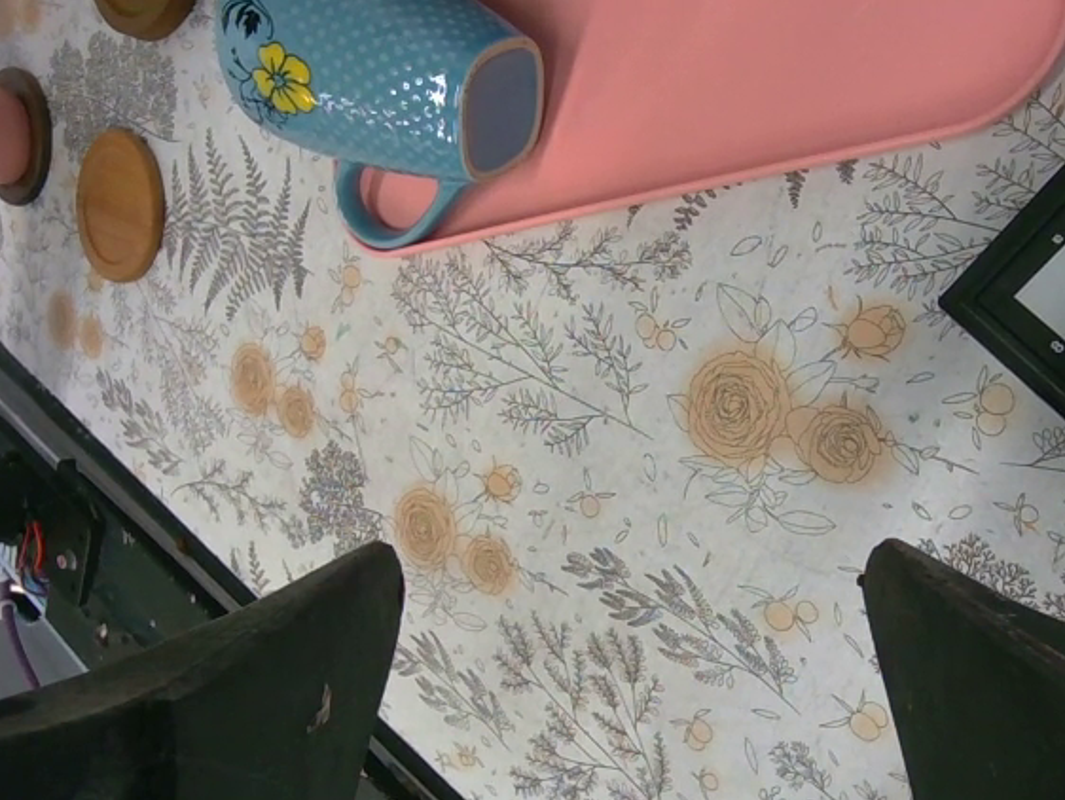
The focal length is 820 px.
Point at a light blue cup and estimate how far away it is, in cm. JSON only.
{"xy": [391, 78], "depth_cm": 28.7}
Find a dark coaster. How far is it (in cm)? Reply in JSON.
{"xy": [12, 78], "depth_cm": 54.9}
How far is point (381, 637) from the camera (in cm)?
13.7
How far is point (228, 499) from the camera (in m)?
0.473
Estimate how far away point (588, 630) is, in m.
0.345
